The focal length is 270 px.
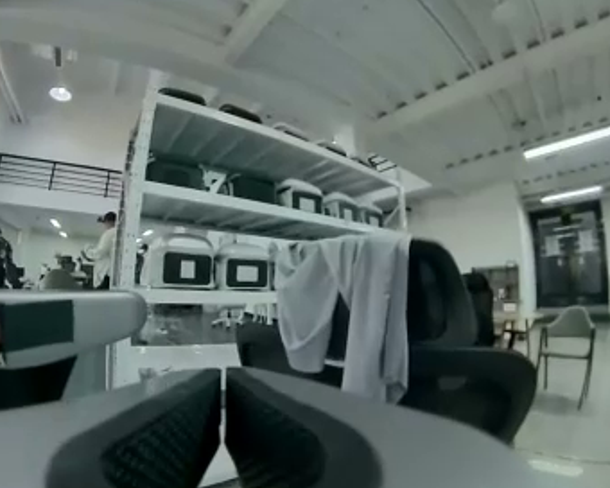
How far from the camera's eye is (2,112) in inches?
132.41

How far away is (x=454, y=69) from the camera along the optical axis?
86.77 inches

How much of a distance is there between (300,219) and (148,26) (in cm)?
172.6

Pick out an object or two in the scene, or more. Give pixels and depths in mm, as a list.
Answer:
- grey garment (352, 302): 344 mm

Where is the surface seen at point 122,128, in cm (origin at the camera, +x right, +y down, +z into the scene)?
(-437.9, -292.3, 533.4)

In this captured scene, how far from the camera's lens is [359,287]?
34.4 cm

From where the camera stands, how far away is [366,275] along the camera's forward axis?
34.5 centimetres

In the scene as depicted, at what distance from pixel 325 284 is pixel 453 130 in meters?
3.587

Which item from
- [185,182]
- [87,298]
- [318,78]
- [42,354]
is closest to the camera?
[42,354]

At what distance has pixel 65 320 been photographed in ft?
0.280

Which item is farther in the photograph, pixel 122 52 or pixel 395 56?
pixel 395 56

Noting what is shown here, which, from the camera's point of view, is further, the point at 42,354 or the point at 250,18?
the point at 250,18

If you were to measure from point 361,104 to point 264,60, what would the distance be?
1199 mm

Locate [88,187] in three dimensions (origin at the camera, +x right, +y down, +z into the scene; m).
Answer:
(-4.955, -1.316, 4.899)

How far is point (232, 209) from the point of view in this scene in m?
1.213

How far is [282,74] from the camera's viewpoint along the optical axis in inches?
85.70

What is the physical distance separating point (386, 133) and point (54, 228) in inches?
315.47

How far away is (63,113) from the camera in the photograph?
4490mm
